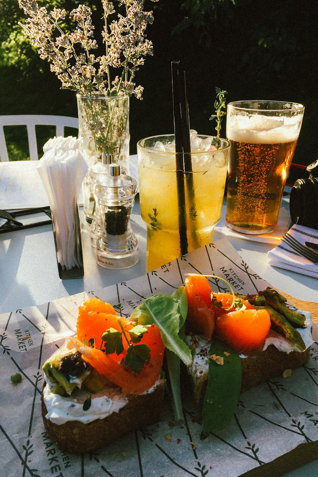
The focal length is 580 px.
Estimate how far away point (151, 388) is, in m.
0.423
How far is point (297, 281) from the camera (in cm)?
56.3
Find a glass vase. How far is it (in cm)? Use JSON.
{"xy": [102, 136], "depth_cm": 58.5}
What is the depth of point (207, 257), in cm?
55.0
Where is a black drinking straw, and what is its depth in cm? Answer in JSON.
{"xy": [179, 157], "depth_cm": 50.6}
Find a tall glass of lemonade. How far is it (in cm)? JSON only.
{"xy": [168, 197], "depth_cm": 53.4}
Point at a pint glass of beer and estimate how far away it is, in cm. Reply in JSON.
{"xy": [259, 162], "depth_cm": 61.1}
